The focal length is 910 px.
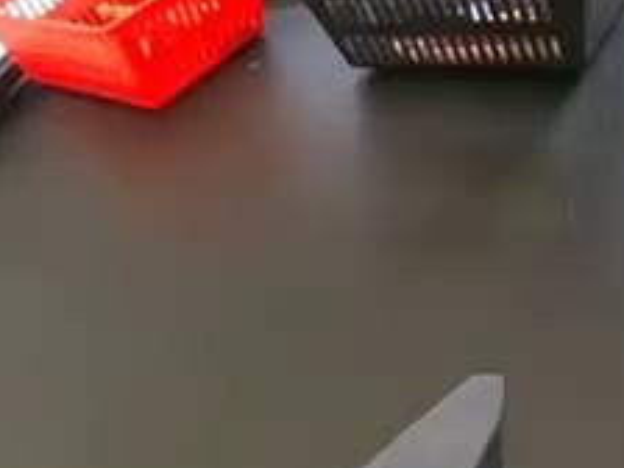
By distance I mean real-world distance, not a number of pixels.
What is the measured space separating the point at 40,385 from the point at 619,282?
219 millimetres

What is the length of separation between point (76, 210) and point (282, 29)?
0.552ft

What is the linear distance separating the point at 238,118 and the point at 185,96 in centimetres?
5.3

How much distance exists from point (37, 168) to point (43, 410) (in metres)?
0.19

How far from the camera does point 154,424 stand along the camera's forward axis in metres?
0.32

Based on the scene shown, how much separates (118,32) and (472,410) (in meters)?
0.42

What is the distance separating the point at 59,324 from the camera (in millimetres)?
390

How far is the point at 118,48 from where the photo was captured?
1.586 feet

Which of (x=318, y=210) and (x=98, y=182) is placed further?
(x=98, y=182)

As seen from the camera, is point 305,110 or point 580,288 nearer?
point 580,288

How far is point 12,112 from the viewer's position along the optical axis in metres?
0.57

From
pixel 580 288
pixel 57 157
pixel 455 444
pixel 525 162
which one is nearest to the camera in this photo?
pixel 455 444

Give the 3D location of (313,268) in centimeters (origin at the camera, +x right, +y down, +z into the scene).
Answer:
(0.2, 1.4, 35.9)

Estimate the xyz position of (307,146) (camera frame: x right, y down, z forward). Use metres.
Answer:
(0.000, -0.041, 0.433)

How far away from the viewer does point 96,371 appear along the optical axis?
0.36 m

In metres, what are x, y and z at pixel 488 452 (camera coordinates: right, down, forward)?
(0.017, 0.021, 0.083)

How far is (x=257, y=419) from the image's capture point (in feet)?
1.01

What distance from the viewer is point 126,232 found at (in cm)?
42.9

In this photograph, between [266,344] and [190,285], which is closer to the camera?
[266,344]

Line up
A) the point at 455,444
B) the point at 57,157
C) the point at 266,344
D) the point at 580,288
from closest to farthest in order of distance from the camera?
1. the point at 455,444
2. the point at 580,288
3. the point at 266,344
4. the point at 57,157

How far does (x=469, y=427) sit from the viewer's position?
8.6 cm

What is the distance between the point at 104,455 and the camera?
12.61 inches

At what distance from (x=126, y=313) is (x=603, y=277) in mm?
191
